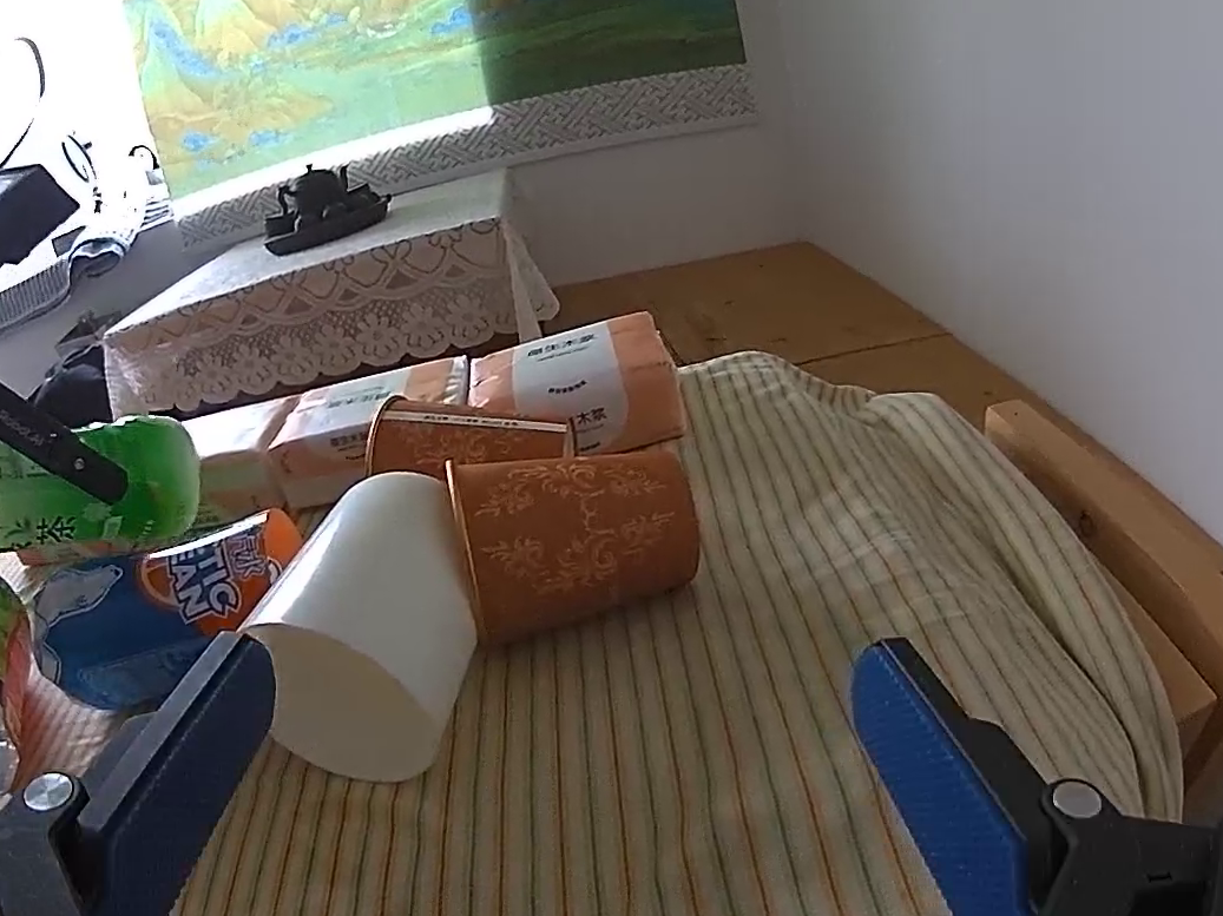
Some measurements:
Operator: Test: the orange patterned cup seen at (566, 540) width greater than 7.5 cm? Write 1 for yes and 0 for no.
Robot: 0
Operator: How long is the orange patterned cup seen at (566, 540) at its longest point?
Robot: approx. 8.4 cm
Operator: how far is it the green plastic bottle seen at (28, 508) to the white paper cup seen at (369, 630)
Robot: approx. 21.8 cm
